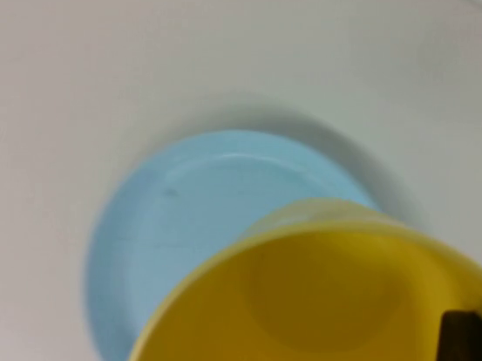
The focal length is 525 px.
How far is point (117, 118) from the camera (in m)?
0.343
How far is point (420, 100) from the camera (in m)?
0.325
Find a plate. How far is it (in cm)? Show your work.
Location: (183, 214)
Edges: (86, 301), (315, 150)
Span in the image = sqrt((315 - 86)**2 + (301 - 150)**2) = 274 px
Physical span ~ 16.9 cm
Depth = focal length * physical span / span in the image = 525 * 16.9 / 274 = 32.4 cm
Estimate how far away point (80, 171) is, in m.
0.342
